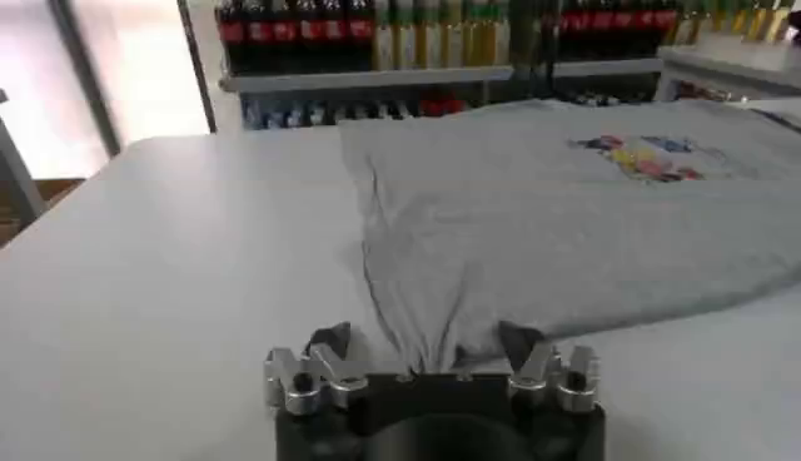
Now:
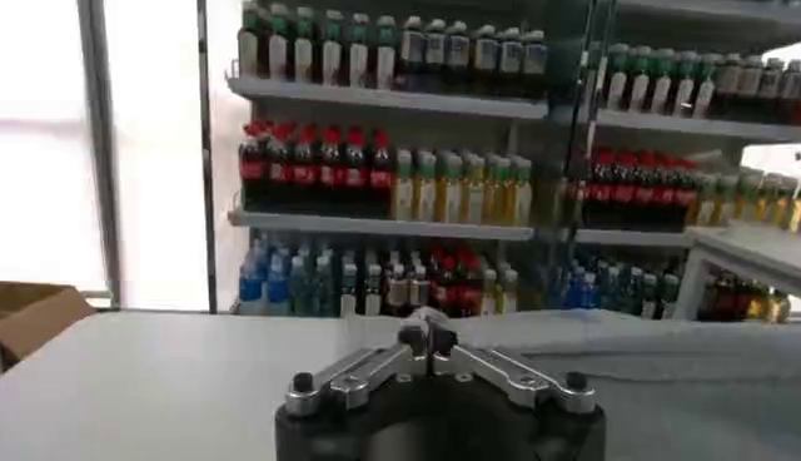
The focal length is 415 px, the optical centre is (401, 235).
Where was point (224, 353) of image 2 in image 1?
[254, 150]
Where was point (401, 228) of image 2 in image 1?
[385, 79]
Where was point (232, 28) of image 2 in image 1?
out of view
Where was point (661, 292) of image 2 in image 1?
hidden
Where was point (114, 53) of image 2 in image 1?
out of view
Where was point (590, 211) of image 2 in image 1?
[567, 43]
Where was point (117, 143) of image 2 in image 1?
[82, 24]
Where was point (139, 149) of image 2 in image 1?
[108, 30]
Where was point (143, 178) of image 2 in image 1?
[121, 62]
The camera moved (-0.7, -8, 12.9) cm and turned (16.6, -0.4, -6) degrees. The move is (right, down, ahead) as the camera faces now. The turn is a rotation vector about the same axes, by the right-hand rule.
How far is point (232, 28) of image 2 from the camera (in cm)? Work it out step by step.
Match in image 1: out of view, so can't triangulate
Depth: about 110.5 cm
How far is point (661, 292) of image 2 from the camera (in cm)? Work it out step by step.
Match in image 1: hidden, so can't triangulate
Depth: about 135.6 cm
